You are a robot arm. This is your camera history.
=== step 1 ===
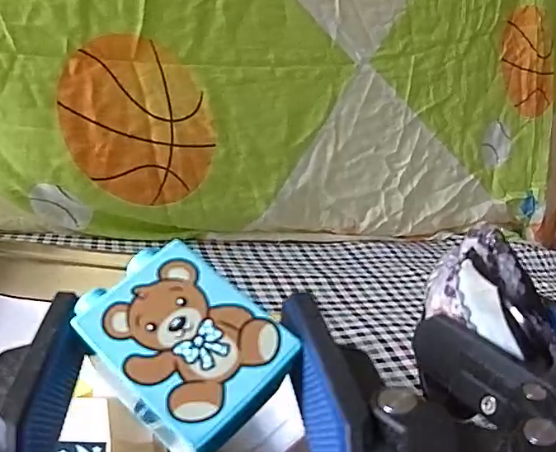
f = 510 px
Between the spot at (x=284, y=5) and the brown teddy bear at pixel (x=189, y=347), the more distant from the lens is the spot at (x=284, y=5).
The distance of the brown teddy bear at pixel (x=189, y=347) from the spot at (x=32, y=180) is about 0.396 metres.
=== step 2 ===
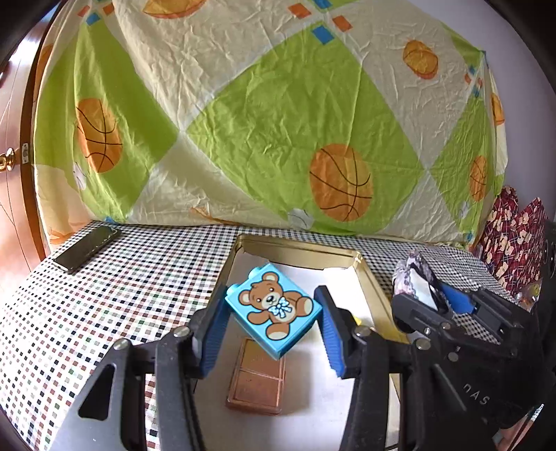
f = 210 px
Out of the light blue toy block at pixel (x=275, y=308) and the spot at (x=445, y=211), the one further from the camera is the spot at (x=445, y=211).
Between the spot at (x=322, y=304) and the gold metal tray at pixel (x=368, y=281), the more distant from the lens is the gold metal tray at pixel (x=368, y=281).
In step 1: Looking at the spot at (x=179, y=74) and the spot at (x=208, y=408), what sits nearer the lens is the spot at (x=208, y=408).
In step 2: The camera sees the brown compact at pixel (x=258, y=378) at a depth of 0.145 metres.
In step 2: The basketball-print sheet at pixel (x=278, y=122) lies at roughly 0.334 metres from the camera.
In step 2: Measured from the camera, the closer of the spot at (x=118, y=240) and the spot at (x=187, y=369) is the spot at (x=187, y=369).
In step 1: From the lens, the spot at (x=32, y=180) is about 0.428 metres away.
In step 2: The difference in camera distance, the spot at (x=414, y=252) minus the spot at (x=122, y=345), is 0.083 metres.
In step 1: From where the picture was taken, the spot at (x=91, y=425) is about 0.196 metres away.
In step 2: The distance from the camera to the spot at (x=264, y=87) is 0.300 metres.
